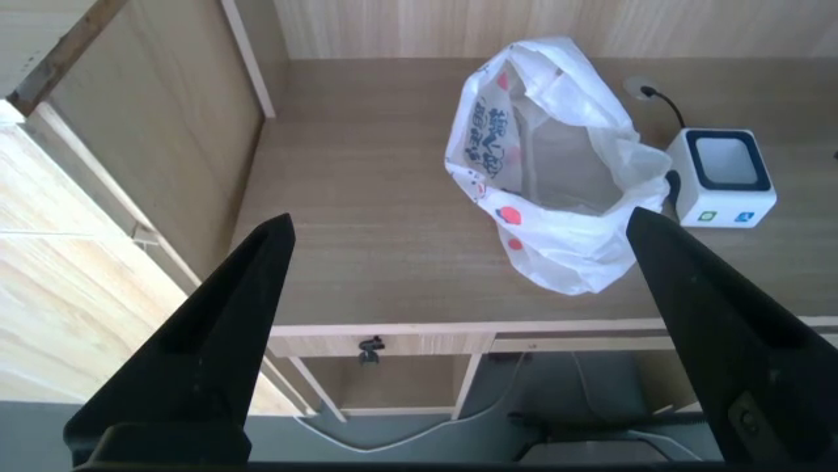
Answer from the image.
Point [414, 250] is zero millimetres above the work surface.
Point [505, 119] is forty-seven millimetres above the work surface.
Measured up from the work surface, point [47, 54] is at two hundred sixty-four millimetres.
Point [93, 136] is two hundred five millimetres above the work surface.
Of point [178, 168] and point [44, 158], point [44, 158] is higher.
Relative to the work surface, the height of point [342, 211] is zero millimetres.
